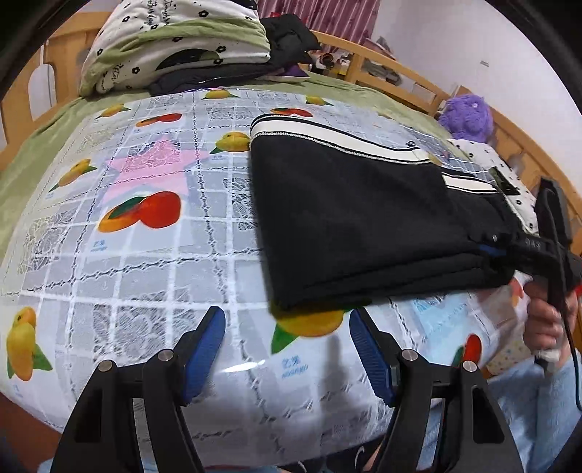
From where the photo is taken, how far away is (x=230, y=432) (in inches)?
3.65

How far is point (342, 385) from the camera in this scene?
0.12 metres

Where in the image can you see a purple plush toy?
(467, 116)

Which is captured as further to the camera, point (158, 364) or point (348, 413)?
point (348, 413)

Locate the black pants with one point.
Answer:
(357,215)

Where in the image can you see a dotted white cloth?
(512,179)

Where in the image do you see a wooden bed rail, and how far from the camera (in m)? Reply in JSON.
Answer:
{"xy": [400, 76], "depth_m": 1.463}

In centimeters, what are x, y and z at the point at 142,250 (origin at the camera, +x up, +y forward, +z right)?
(0.2, 14.6, -11.0)

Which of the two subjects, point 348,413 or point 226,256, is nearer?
point 348,413

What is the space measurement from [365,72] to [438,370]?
2343mm

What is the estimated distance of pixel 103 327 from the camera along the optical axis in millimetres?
104

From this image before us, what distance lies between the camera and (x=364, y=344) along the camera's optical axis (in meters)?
0.09

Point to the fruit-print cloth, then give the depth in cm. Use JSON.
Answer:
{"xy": [153, 255], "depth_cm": 14.6}

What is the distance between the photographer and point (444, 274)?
175mm

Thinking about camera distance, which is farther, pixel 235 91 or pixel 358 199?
pixel 235 91

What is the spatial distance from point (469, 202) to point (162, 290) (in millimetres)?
503

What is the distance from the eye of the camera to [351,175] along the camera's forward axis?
20.8 centimetres

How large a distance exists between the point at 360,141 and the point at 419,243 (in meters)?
0.16

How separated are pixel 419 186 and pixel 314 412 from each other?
249mm

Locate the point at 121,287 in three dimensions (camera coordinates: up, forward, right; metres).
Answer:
(-0.024, 0.124, -0.116)

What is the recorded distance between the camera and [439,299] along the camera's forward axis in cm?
18.0

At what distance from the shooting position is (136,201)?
17.3 cm
